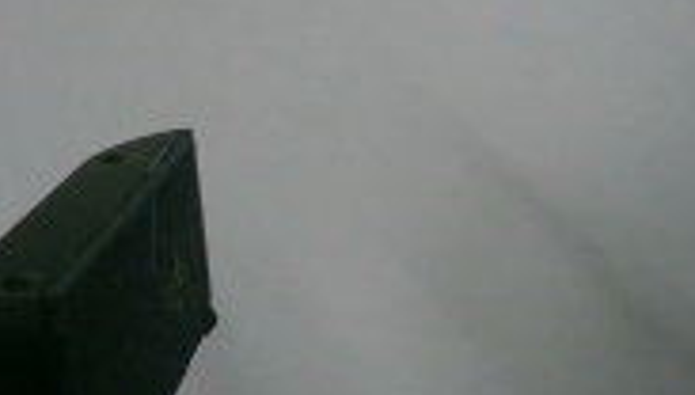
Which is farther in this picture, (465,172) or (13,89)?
(13,89)

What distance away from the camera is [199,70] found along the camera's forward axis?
0.179m

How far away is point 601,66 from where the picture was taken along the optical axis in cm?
15.0

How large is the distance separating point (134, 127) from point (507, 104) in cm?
7.9

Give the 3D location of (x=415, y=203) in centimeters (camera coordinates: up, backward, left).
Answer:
(-0.1, -15.0, -1.3)

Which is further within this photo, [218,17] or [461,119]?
[218,17]

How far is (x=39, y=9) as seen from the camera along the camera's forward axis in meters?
0.203

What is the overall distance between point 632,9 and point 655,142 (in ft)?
0.095

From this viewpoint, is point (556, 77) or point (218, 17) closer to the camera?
point (556, 77)

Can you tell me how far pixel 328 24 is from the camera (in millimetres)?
174

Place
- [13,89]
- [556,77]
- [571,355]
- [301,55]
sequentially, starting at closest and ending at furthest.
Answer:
[571,355]
[556,77]
[301,55]
[13,89]

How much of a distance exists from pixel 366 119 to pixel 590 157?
4.4 centimetres

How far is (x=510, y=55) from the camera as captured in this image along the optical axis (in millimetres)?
157

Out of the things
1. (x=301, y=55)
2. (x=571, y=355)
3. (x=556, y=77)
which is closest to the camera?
(x=571, y=355)

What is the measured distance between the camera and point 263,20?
0.589ft

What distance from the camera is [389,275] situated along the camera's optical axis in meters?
0.146

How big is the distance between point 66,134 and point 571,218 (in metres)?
0.109

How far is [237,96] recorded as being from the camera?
173 mm

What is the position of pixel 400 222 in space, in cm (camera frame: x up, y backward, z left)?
(-0.4, -15.0, -1.0)

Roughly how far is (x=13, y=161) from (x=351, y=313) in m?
0.087

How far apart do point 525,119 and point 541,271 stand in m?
0.030

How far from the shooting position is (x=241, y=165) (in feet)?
0.545

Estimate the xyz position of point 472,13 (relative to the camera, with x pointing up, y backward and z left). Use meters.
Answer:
(0.037, -0.164, -0.025)
